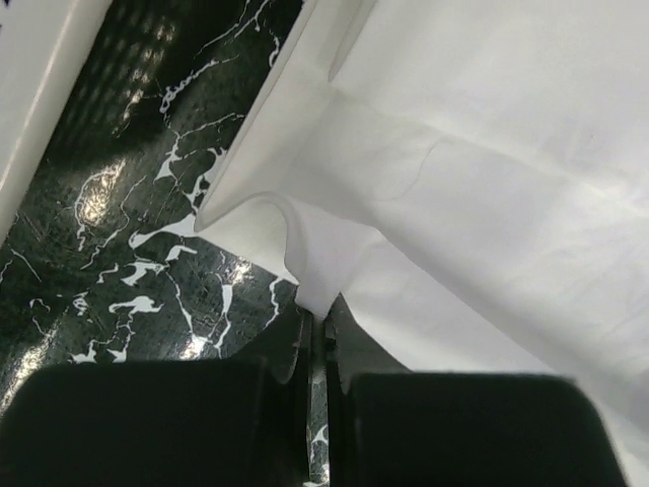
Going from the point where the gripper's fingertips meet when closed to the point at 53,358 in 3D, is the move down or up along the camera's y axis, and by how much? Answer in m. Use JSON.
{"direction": "down", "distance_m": 0.035}

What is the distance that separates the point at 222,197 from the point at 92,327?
0.09m

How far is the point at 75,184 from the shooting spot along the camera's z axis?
0.497ft

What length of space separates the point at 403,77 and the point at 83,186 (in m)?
0.13

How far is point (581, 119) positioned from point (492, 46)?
53 mm

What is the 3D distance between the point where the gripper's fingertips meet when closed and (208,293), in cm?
6.4

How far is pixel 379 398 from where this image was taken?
0.03 m

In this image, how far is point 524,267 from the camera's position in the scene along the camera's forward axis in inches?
7.89

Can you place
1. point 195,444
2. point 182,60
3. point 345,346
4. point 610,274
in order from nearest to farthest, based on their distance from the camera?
1. point 195,444
2. point 345,346
3. point 182,60
4. point 610,274

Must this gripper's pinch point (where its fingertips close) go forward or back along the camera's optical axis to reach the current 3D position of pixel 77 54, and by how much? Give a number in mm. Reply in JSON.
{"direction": "back", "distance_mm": 23}

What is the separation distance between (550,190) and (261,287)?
0.14 metres

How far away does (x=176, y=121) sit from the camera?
0.478 feet

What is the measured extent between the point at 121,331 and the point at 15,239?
59 mm

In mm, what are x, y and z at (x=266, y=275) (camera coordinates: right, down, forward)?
(-28, 13, 185)

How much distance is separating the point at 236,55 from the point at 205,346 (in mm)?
137

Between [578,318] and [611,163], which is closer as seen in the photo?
[611,163]

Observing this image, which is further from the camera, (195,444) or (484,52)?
(484,52)

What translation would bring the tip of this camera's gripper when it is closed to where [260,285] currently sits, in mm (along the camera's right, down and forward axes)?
(-29, -1, 38)

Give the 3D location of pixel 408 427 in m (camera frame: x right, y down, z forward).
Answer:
(0.007, 0.014, 0.031)

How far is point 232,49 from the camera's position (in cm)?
13.7

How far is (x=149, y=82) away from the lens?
13.8cm

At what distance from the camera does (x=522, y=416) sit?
0.03 meters

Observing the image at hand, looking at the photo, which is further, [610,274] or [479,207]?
[610,274]

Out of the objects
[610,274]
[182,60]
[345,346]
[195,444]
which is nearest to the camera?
[195,444]

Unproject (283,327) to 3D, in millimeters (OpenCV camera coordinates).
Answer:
(-11, 21, 101)

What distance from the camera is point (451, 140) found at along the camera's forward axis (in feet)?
0.53

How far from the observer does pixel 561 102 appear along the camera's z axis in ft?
0.52
